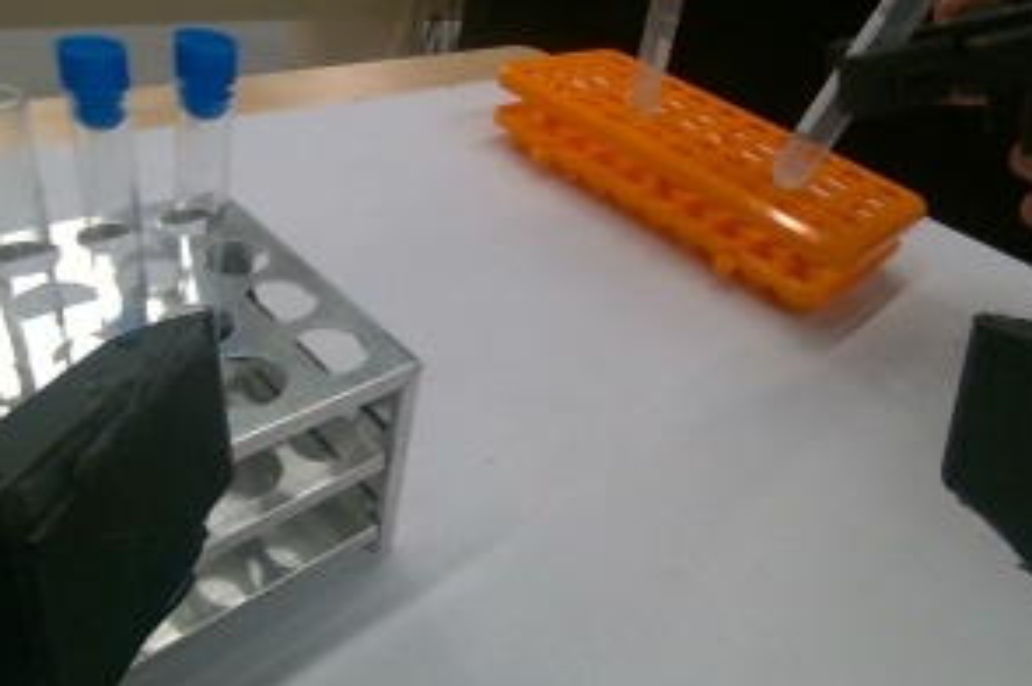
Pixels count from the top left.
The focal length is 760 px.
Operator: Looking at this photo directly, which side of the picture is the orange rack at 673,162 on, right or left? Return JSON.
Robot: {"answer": "right"}
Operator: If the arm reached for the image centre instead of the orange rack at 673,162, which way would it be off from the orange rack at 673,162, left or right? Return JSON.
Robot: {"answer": "left"}
